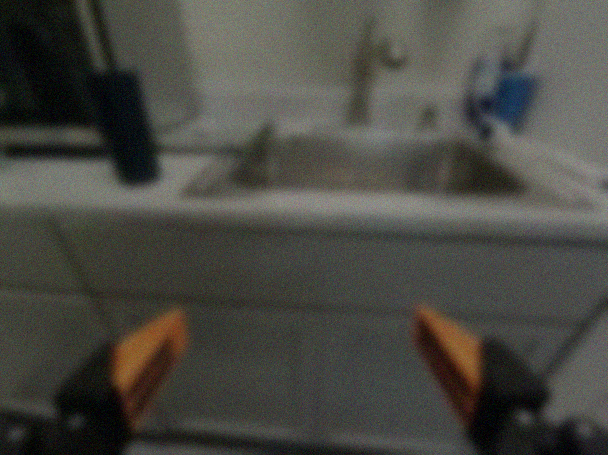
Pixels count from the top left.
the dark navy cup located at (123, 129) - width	3.0 inches
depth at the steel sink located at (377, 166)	32.3 inches
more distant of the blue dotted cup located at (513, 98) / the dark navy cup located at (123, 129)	The blue dotted cup
